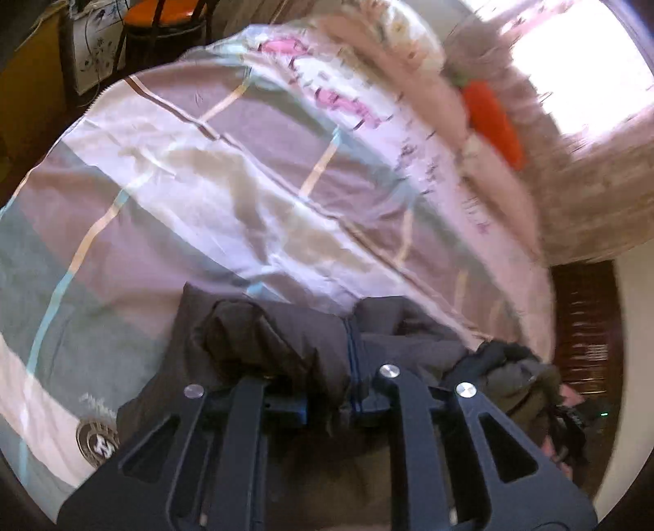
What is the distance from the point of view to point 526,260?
31.62 inches

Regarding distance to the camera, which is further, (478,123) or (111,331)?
(478,123)

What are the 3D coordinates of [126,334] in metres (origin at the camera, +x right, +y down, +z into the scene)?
(-0.204, 0.073, 0.195)

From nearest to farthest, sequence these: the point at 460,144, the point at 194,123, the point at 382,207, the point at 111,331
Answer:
the point at 111,331 < the point at 194,123 < the point at 382,207 < the point at 460,144

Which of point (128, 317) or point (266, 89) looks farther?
point (266, 89)

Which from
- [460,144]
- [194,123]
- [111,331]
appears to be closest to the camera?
[111,331]

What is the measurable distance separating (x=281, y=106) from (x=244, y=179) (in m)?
0.18

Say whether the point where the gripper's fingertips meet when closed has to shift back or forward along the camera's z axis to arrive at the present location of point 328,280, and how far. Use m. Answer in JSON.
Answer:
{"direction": "forward", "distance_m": 0.202}

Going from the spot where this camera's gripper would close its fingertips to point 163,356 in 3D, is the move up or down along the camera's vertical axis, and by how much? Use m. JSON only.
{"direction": "down", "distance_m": 0.060}

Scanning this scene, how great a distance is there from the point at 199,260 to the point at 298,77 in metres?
0.43

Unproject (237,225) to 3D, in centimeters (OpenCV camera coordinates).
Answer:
(-10.2, -4.6, 28.8)

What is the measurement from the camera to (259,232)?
0.30 m

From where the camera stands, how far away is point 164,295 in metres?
0.23

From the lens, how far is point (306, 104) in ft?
1.34

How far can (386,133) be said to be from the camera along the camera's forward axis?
0.51 m

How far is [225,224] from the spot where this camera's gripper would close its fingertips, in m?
0.21

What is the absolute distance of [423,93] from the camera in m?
0.61

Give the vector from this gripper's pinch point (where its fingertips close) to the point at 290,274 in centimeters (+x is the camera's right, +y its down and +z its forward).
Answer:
(-4.0, -2.2, 17.6)

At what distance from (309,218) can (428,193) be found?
0.33 m

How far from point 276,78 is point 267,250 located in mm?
359

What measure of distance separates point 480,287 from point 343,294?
0.42m

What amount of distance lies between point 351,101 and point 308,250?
390 millimetres

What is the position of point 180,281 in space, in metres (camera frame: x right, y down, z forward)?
(-0.152, 0.019, 0.239)

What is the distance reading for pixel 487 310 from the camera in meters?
0.54

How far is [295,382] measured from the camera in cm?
8.1

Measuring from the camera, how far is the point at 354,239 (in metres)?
0.37

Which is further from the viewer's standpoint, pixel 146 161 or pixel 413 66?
pixel 413 66
